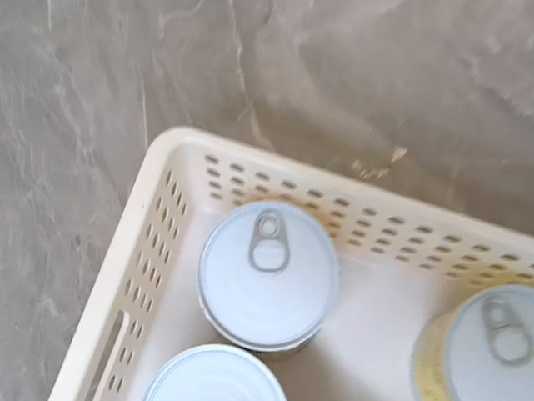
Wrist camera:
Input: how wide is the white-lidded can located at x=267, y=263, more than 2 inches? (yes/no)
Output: Yes.
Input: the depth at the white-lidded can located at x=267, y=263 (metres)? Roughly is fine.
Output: 0.30 metres.
